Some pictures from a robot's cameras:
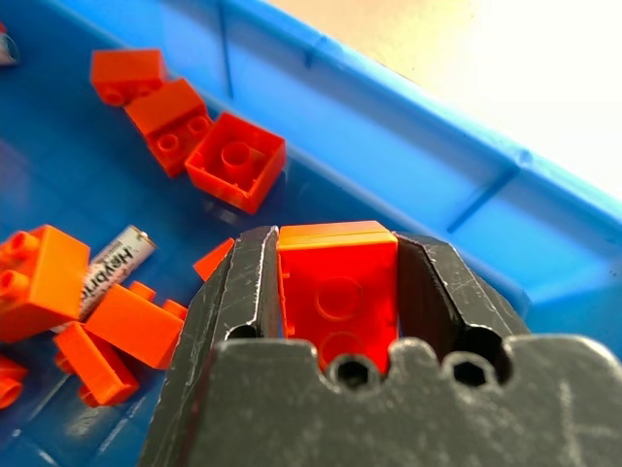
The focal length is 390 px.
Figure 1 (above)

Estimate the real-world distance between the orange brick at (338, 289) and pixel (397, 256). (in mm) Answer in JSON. {"estimate_mm": 17}
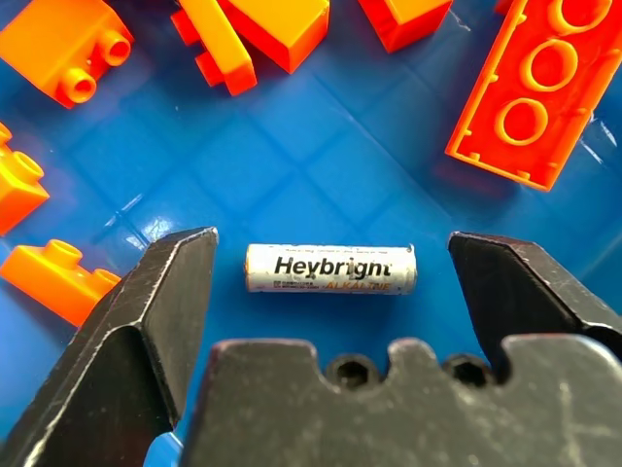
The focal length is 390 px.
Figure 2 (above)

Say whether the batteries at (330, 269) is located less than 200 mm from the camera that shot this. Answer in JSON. {"estimate": true}
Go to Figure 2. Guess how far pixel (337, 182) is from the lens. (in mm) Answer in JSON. {"estimate_mm": 115}
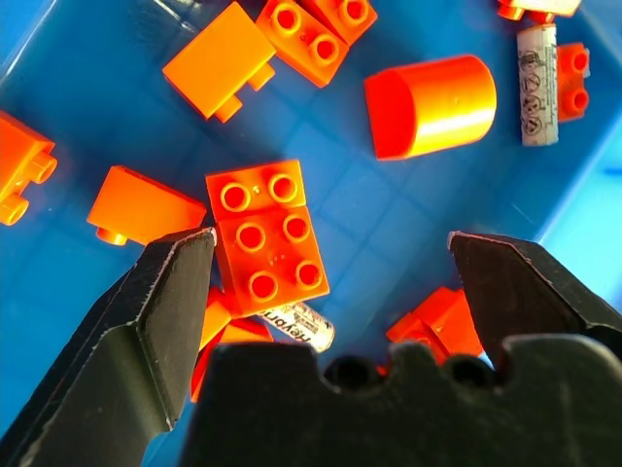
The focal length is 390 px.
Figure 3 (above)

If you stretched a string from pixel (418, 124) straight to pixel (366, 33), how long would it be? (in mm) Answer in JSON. {"estimate_mm": 41}
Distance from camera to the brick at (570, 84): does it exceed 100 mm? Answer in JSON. {"estimate": true}
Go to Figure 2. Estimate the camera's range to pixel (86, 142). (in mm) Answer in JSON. {"estimate_mm": 116}
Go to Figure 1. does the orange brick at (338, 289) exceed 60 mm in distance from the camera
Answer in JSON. {"estimate": true}
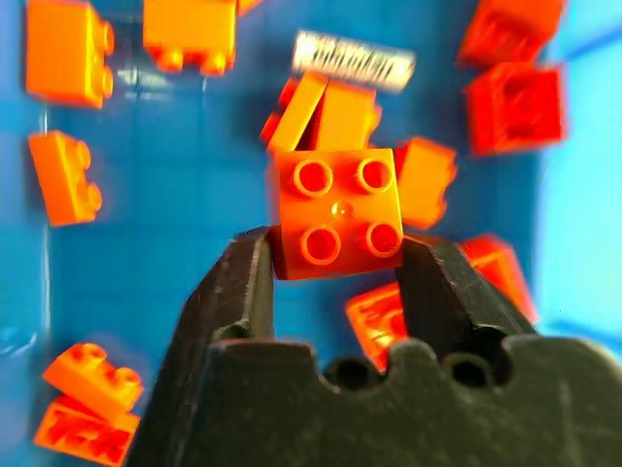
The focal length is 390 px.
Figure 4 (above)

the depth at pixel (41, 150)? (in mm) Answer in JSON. {"estimate_mm": 134}
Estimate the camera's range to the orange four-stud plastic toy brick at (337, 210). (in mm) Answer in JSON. {"estimate_mm": 100}
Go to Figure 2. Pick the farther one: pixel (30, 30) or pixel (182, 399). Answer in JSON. {"estimate": "pixel (30, 30)"}
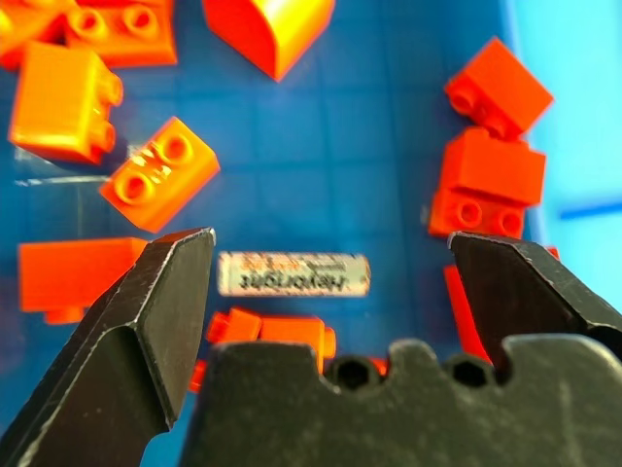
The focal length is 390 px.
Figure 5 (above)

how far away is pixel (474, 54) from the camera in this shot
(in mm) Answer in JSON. {"estimate_mm": 147}
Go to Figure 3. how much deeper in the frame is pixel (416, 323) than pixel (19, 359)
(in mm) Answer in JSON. {"estimate_mm": 34}
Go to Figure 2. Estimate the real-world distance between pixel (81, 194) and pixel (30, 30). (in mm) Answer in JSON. {"estimate_mm": 45}
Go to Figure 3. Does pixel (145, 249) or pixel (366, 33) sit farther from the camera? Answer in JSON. {"estimate": "pixel (366, 33)"}
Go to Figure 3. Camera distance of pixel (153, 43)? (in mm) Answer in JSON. {"estimate_mm": 114}
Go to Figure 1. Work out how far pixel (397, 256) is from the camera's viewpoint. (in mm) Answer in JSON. {"estimate_mm": 97}
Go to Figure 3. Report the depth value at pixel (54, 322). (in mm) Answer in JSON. {"estimate_mm": 119}
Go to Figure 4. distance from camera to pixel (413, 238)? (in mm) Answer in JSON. {"estimate_mm": 95}
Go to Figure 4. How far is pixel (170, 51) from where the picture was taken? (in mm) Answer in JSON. {"estimate_mm": 140}
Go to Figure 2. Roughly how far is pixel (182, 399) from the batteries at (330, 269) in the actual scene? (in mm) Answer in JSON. {"estimate_mm": 48}
